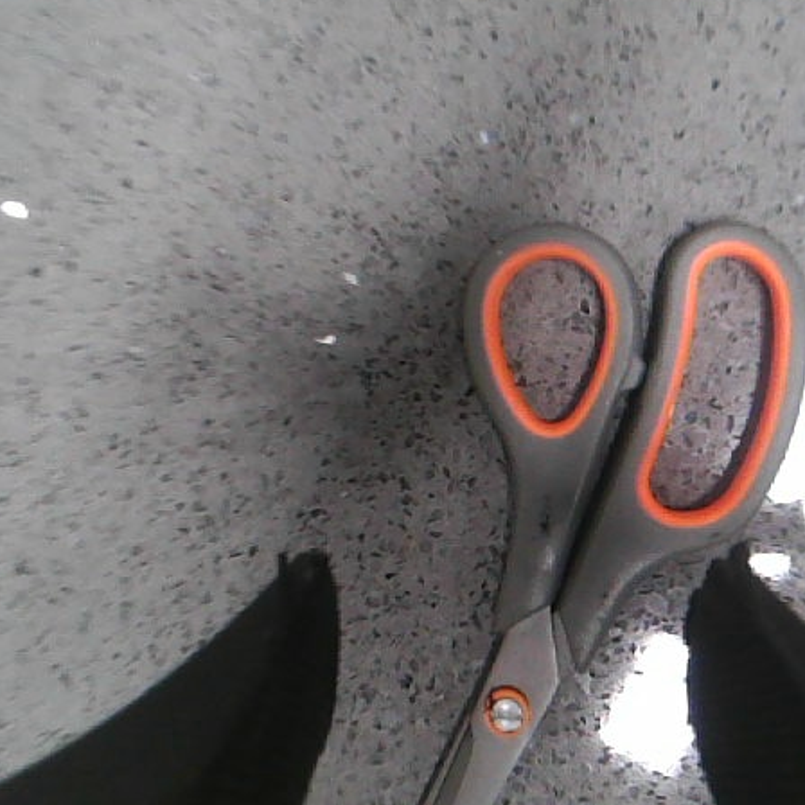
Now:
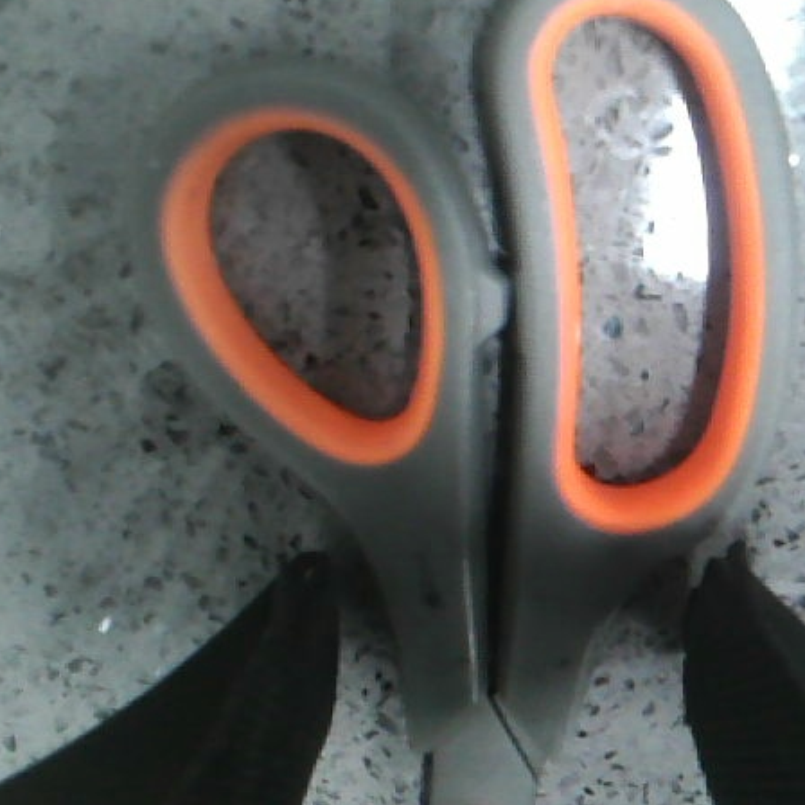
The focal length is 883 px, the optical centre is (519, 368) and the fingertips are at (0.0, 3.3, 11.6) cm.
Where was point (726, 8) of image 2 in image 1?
[797, 270]
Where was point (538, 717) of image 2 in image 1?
[576, 630]
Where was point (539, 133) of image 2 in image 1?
[686, 298]
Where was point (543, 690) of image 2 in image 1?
[586, 611]
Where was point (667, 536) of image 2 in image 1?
[688, 536]
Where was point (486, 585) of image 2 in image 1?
[575, 534]
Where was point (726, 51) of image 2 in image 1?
[791, 290]
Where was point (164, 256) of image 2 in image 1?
[482, 294]
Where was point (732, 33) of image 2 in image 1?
[796, 282]
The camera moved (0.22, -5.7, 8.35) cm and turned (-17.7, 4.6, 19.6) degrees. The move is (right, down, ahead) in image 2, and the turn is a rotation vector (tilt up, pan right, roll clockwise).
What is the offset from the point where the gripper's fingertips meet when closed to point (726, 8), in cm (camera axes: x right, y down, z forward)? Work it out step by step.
In image 1: (797, 270)
Lens distortion: small
Without the rotation = (797, 270) rotated by (17.7, -4.6, -19.6) degrees = (644, -102)
Parallax in y = -102 - 8 = -110 px
Pixels from centre = -102 - 368 = -470 px
Depth = (focal length · move down - pixels from centre · move ahead) / parallax = (883 · (-5.7) - (-470) · 8.35) / (-110) = (-5033.1 - (-3924.5)) / (-110) = -1108.6 / (-110) = 10.1 cm
Right of the camera = (x - centre x) · depth / focal length = (726 - 519) · 10.1 / 883 = 2.4 cm
Down from the camera = (y - centre y) · depth / focal length = (8 - 368) · 10.1 / 883 = -4.1 cm
Offset = (right, down, depth) - fingertips = (2.4, -4.1, 10.1) - (0.0, 3.3, 11.6) = (2.4, -7.4, -1.5) cm
Would closing now pinch that exact spot? no
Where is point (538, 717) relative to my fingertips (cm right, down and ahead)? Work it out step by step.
In image 1: (576, 630)
Lens distortion: small
Without the rotation = (576, 630) rotated by (17.7, -4.6, -19.6) degrees = (541, 334)
Parallax in y = 334 - 717 = -383 px
Pixels from centre = 334 - 368 = -34 px
Depth = (focal length · move down - pixels from centre · move ahead) / parallax = (883 · (-5.7) - (-34) · 8.35) / (-383) = (-5033.1 - (-283.9)) / (-383) = -4749.2 / (-383) = 12.4 cm
Right of the camera = (x - centre x) · depth / focal length = (538 - 519) · 12.4 / 883 = 0.3 cm
Down from the camera = (y - centre y) · depth / focal length = (717 - 368) · 12.4 / 883 = 4.9 cm
Offset = (right, down, depth) - fingertips = (0.3, 4.9, 12.4) - (0.0, 3.3, 11.6) = (0.3, 1.6, 0.8) cm
Would closing now pinch that exact spot? maybe
